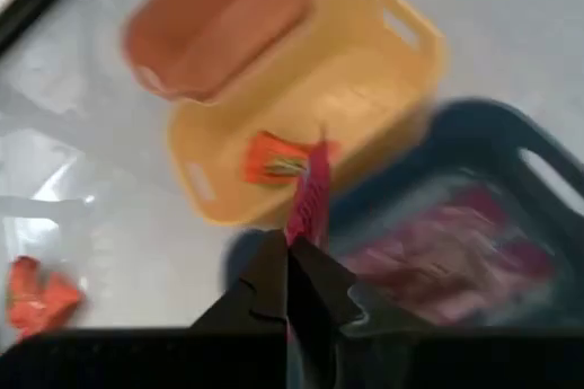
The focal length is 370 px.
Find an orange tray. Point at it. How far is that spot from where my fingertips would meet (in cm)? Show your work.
Where the fingertips would meet: at (291, 248), depth ≈ 10.9 cm
Orange tray: at (351, 72), depth ≈ 25.1 cm
Ahead = object depth − fingertip depth = 25.1 − 10.9 = 14.2 cm
Right of the fingertips ≈ 5.5 cm
Down from the fingertips ≈ -9.6 cm
Straight-line distance = √(ahead² + right² + down²) = √(14.2² + 5.5² + (-9.6)²) = 18.0 cm
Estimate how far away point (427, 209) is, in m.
0.199
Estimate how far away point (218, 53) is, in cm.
31.7
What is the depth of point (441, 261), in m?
0.184
